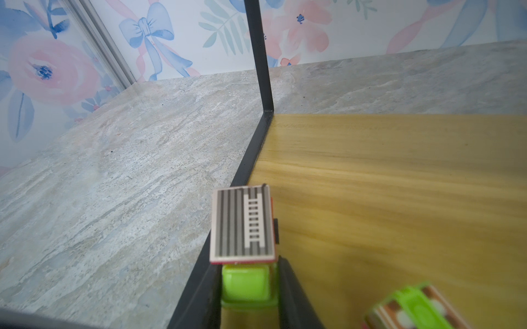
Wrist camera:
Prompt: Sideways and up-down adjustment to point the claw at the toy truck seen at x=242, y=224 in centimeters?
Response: left 0.2, then up 3.2

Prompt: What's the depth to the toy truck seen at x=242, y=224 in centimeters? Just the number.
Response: 7.7

